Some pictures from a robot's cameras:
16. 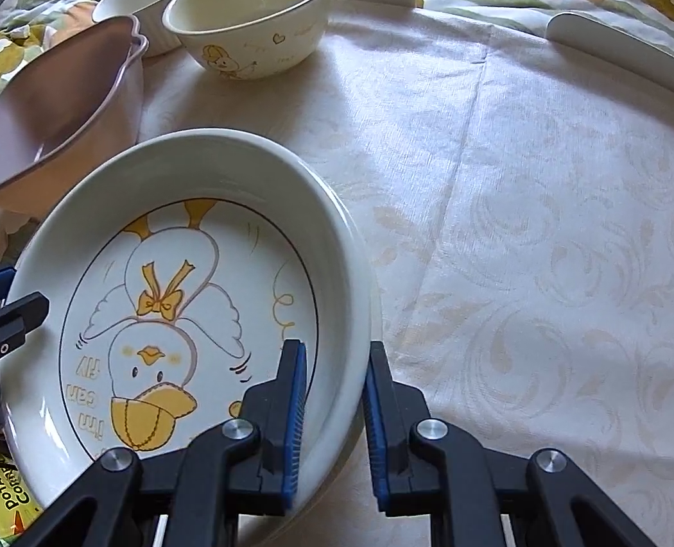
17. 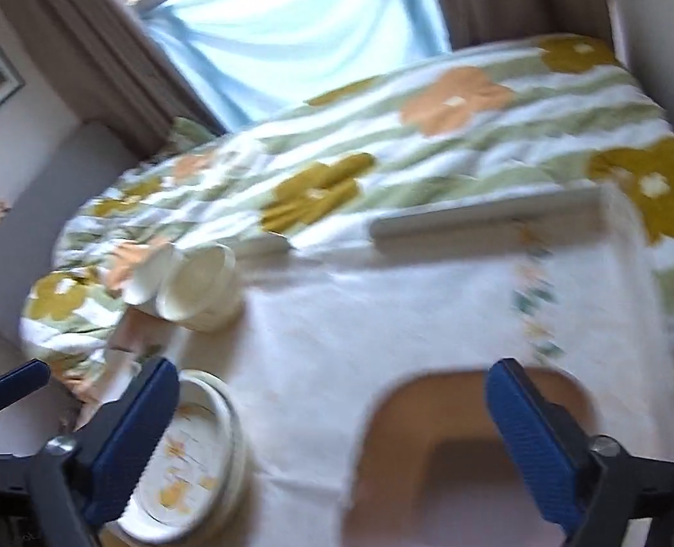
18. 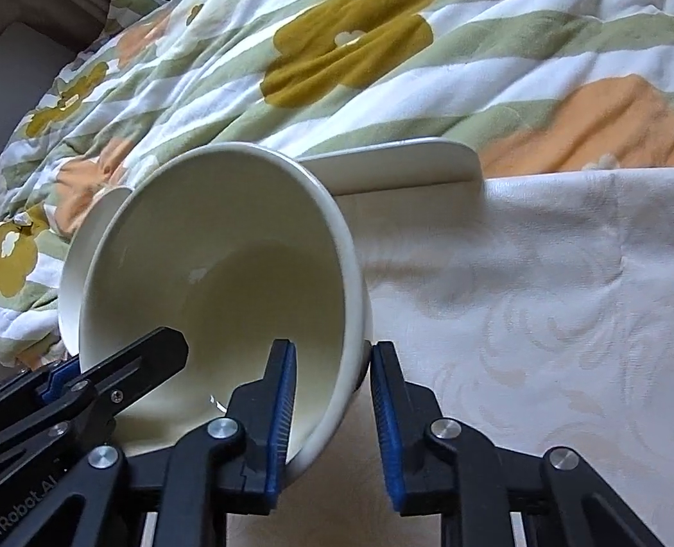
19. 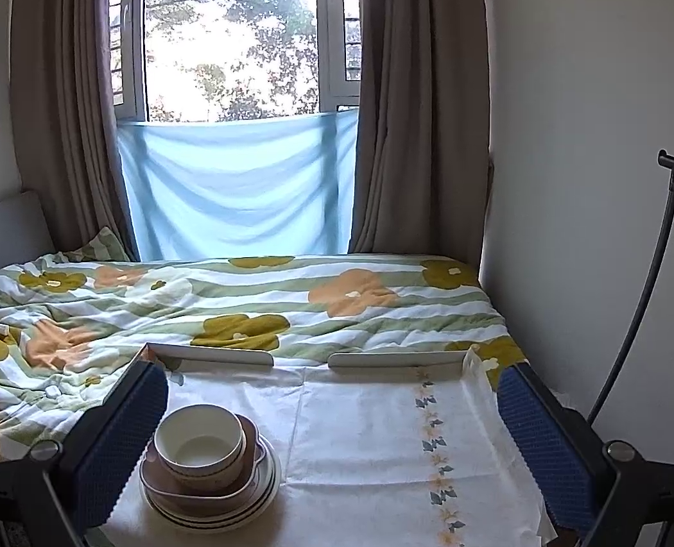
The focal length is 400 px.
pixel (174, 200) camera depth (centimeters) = 174.8
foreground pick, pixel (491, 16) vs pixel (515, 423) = pixel (515, 423)
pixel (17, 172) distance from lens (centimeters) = 141.6
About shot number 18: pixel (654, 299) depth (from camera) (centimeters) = 12.2
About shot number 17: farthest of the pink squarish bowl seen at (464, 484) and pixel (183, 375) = pixel (183, 375)
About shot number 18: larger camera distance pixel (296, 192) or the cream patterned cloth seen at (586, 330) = cream patterned cloth seen at (586, 330)
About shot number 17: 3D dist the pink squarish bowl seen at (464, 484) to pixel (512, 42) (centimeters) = 116.0
